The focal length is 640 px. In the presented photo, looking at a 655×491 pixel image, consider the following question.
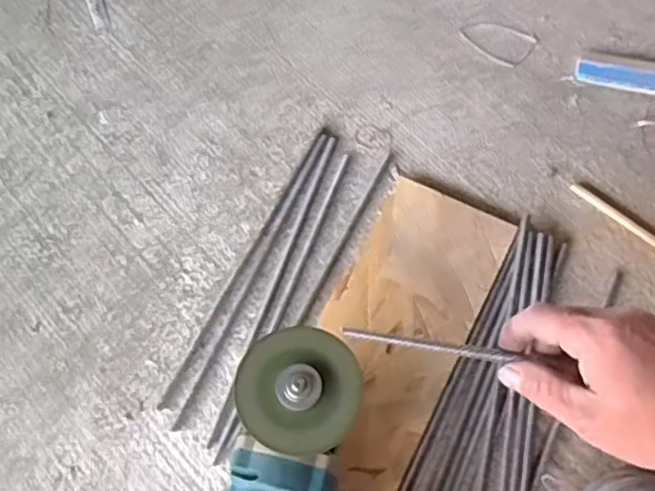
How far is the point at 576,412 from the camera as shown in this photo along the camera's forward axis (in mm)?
350

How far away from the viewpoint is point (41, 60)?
62.4cm

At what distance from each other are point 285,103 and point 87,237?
0.716ft

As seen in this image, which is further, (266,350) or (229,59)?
(229,59)

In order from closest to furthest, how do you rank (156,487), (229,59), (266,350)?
(266,350) < (156,487) < (229,59)

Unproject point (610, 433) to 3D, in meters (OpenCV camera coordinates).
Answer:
(0.146, 0.097, 0.337)

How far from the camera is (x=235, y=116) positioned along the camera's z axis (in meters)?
0.595

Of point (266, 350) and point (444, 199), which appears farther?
point (444, 199)

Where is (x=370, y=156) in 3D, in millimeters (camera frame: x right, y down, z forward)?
(39, -80, 578)

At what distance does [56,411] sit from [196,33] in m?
0.376

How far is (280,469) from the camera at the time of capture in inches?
15.90

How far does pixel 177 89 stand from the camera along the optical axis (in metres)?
0.607

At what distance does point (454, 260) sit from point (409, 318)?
0.063 m

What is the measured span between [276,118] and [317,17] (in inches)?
4.76

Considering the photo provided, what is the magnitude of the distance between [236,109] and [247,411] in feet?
0.997

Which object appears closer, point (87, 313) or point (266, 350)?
point (266, 350)

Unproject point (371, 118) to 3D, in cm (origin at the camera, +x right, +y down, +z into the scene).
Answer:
(4.1, -11.7, 59.2)

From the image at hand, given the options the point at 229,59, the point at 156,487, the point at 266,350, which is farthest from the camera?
the point at 229,59

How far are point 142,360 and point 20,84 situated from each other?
30.7 cm

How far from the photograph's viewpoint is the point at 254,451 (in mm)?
410

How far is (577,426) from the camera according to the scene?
1.146 feet

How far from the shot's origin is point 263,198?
0.566m

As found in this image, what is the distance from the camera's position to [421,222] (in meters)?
0.542
